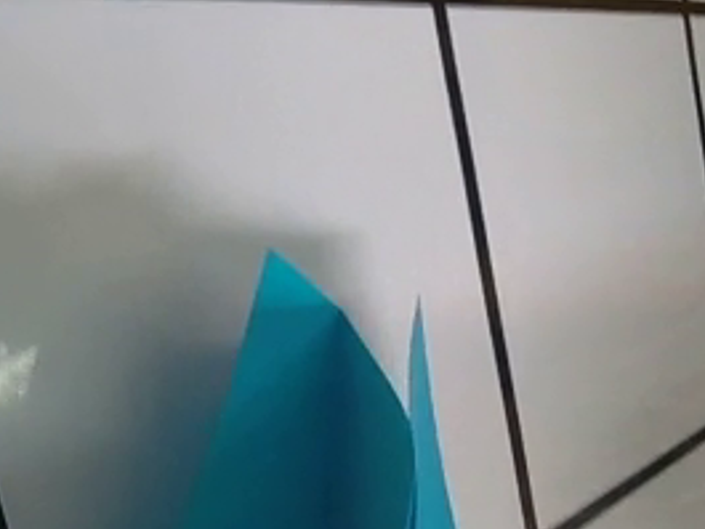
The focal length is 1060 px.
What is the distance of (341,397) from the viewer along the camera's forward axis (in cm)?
14.8

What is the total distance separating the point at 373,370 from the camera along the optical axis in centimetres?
14.8

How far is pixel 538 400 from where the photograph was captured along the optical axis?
195 millimetres

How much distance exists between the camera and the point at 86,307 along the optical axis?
4.99 inches

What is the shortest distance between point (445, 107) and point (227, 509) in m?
0.082

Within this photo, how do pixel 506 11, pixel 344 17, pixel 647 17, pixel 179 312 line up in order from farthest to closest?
pixel 647 17 → pixel 506 11 → pixel 344 17 → pixel 179 312

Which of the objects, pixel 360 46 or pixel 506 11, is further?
pixel 506 11

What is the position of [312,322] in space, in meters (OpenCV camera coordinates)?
(-0.006, 0.008, 0.149)

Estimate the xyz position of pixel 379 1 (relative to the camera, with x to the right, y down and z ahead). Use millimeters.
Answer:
(4, -41, 173)

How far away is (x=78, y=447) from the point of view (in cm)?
12.3

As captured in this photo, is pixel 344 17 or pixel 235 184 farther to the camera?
pixel 344 17

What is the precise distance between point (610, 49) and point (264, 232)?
11.2 cm

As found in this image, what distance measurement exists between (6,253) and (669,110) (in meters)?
0.173

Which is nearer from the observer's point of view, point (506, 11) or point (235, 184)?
point (235, 184)

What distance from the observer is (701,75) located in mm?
261

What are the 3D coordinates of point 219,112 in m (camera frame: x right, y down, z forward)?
(-0.018, -0.020, 0.146)

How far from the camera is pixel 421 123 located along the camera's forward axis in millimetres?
178

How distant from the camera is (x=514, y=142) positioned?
0.650ft

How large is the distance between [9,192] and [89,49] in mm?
22

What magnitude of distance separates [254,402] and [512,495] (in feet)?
0.214

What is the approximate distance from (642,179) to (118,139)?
0.137 meters

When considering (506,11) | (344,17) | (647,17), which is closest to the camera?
(344,17)

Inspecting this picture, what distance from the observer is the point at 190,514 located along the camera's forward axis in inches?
5.20
